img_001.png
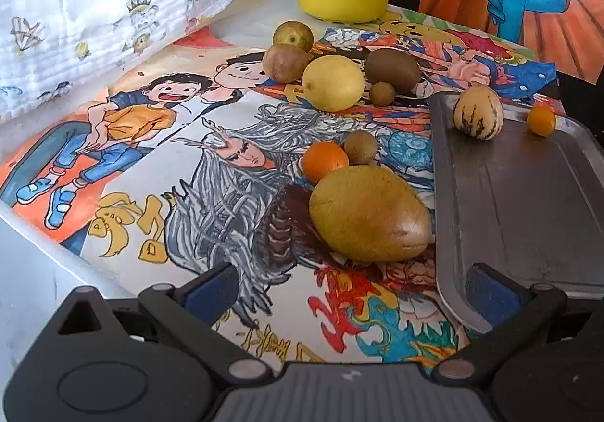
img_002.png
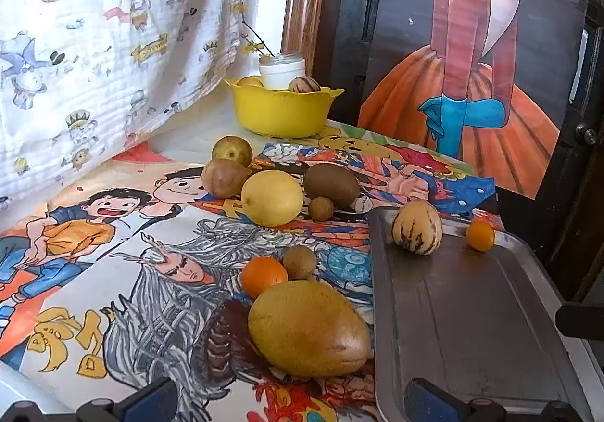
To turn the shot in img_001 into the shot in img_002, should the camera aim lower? no
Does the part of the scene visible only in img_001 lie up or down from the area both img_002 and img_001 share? down
